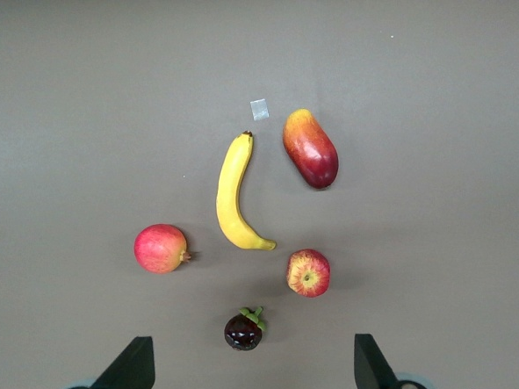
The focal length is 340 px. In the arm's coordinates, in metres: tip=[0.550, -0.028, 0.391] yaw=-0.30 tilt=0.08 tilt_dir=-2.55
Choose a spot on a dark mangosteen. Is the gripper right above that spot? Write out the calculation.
Dark mangosteen: at (243, 330)
Going straight down, the gripper lands at: (283, 216)
Offset right in the picture ≈ -0.065 m
Offset up in the picture ≈ -0.176 m
Picture right, in the arm's axes = (cos(yaw), sin(yaw)) = (cos(-0.30), sin(-0.30)) = (0.955, -0.296)
Picture up, in the arm's axes = (-sin(yaw), cos(yaw)) = (0.296, 0.955)
Move = offset right · picture right + offset up · picture up = -0.065 · (0.955, -0.296) + (-0.176) · (0.296, 0.955) = (-0.114, -0.149) m
Target = tip + move = (0.550, -0.028) + (-0.114, -0.149) = (0.436, -0.177) m
Length of the move = √((-0.114)² + (-0.149)²) = 0.188 m
Lined up (within 0.02 m)? 0.188 ≥ 0.02, so no
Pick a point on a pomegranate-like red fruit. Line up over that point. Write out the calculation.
Pomegranate-like red fruit: at (162, 248)
Going straight down, the gripper lands at: (283, 216)
Offset right in the picture ≈ -0.179 m
Offset up in the picture ≈ -0.036 m
Picture right, in the arm's axes = (cos(yaw), sin(yaw)) = (cos(-0.30), sin(-0.30)) = (0.955, -0.296)
Picture up, in the arm's axes = (-sin(yaw), cos(yaw)) = (0.296, 0.955)
Move = offset right · picture right + offset up · picture up = -0.179 · (0.955, -0.296) + (-0.036) · (0.296, 0.955) = (-0.182, 0.019) m
Target = tip + move = (0.550, -0.028) + (-0.182, 0.019) = (0.368, -0.009) m
Length of the move = √((-0.182)² + 0.019²) = 0.183 m
Lined up already (within 0.02 m)? 0.183 ≥ 0.02, so no
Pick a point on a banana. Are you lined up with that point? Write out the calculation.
Banana: at (234, 194)
Going straight down, the gripper lands at: (283, 216)
Offset right in the picture ≈ -0.075 m
Offset up in the picture ≈ 0.040 m
Picture right, in the arm's axes = (cos(yaw), sin(yaw)) = (cos(-0.30), sin(-0.30)) = (0.955, -0.296)
Picture up, in the arm's axes = (-sin(yaw), cos(yaw)) = (0.296, 0.955)
Move = offset right · picture right + offset up · picture up = -0.075 · (0.955, -0.296) + 0.040 · (0.296, 0.955) = (-0.060, 0.060) m
Target = tip + move = (0.550, -0.028) + (-0.060, 0.060) = (0.490, 0.032) m
Length of the move = √((-0.060)² + 0.060²) = 0.085 m
Lined up (within 0.02 m)? 0.085 ≥ 0.02, so no
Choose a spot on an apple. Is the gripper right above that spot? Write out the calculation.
Apple: at (309, 273)
Going straight down, the gripper lands at: (283, 216)
Offset right in the picture ≈ 0.039 m
Offset up in the picture ≈ -0.076 m
Picture right, in the arm's axes = (cos(yaw), sin(yaw)) = (cos(-0.30), sin(-0.30)) = (0.955, -0.296)
Picture up, in the arm's axes = (-sin(yaw), cos(yaw)) = (0.296, 0.955)
Move = offset right · picture right + offset up · picture up = 0.039 · (0.955, -0.296) + (-0.076) · (0.296, 0.955) = (0.015, -0.084) m
Target = tip + move = (0.550, -0.028) + (0.015, -0.084) = (0.565, -0.112) m
Length of the move = √(0.015² + (-0.084)²) = 0.085 m
Lined up (within 0.02 m)? 0.085 ≥ 0.02, so no
